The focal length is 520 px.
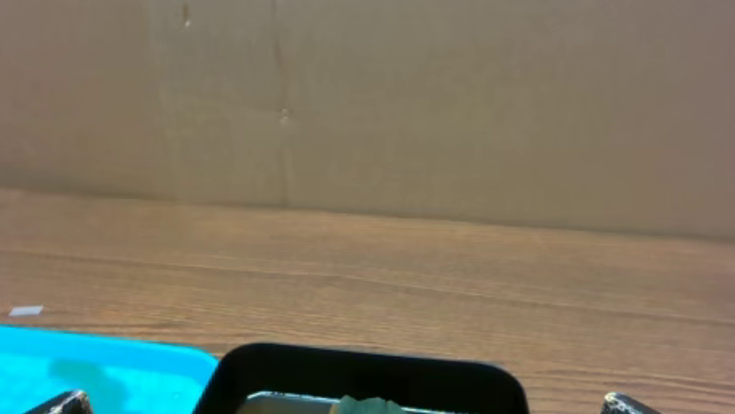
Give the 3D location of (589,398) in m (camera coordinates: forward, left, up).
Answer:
(0.362, -0.154, -0.133)

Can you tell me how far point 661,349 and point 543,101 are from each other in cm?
27.1

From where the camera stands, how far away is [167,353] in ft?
1.201

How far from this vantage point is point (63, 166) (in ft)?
2.222

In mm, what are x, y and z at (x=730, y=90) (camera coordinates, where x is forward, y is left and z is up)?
(536, -360, 115)

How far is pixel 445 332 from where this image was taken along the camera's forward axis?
0.428m

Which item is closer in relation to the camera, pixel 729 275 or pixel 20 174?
pixel 729 275

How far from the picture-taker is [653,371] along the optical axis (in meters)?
0.390

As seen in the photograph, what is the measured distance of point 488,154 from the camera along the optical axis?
1.954 feet

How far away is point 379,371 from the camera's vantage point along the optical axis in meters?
0.332

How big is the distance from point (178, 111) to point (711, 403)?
587 mm

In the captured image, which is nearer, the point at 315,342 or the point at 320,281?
the point at 315,342

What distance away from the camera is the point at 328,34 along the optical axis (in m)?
0.562

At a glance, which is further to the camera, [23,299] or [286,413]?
[23,299]

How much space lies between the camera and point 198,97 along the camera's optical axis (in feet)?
2.004

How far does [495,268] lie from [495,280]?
23 millimetres

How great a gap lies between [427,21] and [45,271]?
45.9cm

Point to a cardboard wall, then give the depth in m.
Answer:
(474, 73), 0.560 m
